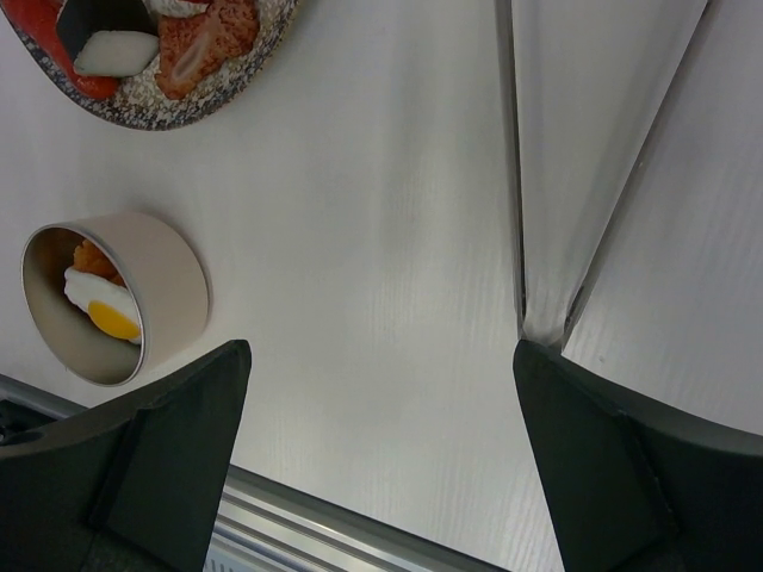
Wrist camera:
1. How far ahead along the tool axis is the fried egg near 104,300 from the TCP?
Roughly 0.115 metres.
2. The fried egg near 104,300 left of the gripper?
Yes.
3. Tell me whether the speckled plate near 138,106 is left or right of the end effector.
Left, that's it.
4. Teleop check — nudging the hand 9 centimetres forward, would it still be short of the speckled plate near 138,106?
Yes.
